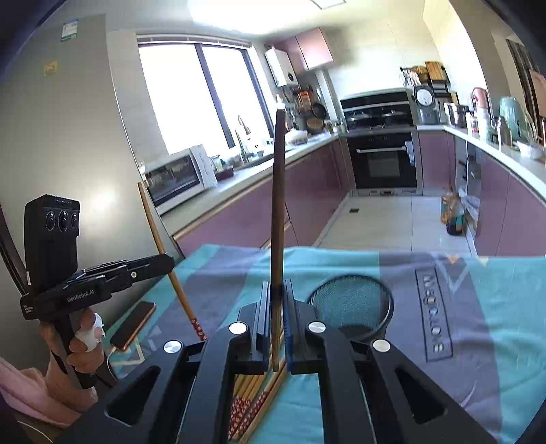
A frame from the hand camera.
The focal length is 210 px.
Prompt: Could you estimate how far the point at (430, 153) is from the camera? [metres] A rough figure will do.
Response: 1.60

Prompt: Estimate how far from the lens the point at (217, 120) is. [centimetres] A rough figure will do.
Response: 162

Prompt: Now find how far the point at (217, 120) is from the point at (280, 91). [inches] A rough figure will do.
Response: 40

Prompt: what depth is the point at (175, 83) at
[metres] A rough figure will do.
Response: 1.20

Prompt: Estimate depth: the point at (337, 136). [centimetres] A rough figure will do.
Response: 206

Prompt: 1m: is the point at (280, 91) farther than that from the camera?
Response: Yes.

